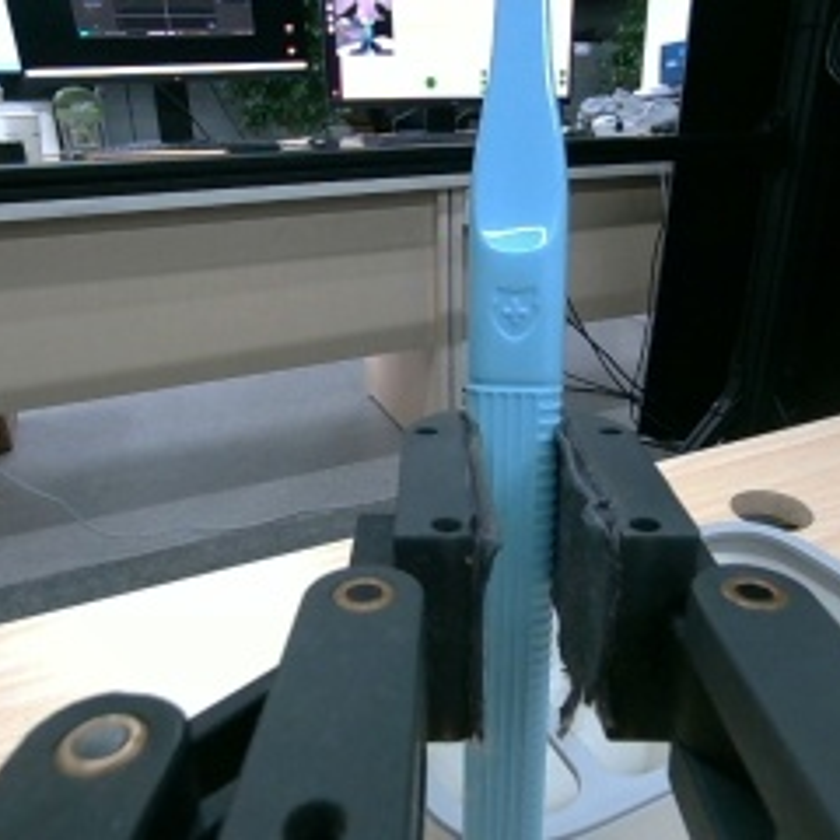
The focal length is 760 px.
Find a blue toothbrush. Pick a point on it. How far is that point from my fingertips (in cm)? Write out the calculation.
Where the fingertips would meet: at (520, 463), depth ≈ 11.2 cm
Blue toothbrush: at (509, 435), depth ≈ 9.6 cm
Forward = object depth - fingertip depth = 9.6 - 11.2 = -1.6 cm
Right of the fingertips ≈ -0.3 cm
Down from the fingertips ≈ -0.5 cm
Distance = √(forward² + right² + down²) = √((-1.6)² + (-0.3)² + (-0.5)²) = 1.7 cm
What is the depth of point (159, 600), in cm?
40.3
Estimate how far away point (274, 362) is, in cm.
159.0
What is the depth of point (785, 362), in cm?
142.6
